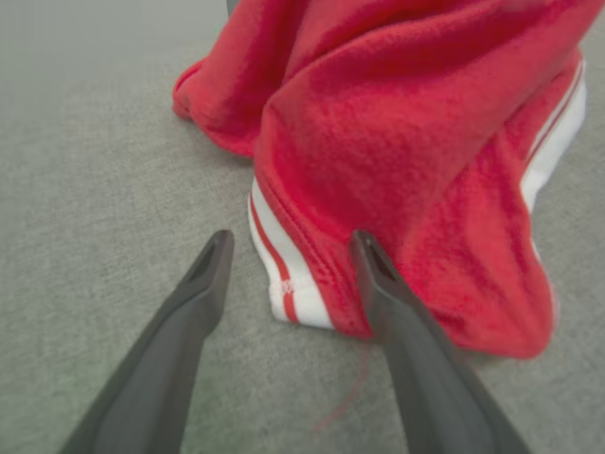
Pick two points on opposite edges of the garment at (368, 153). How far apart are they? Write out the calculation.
Physical span: about 14.1 cm
Opposite edges: (205, 132), (548, 177)
Span in the image = sqrt((548 - 205)^2 + (177 - 132)^2) = 346 px
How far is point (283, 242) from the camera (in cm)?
10.8
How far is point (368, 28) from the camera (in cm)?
8.3
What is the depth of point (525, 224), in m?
0.097
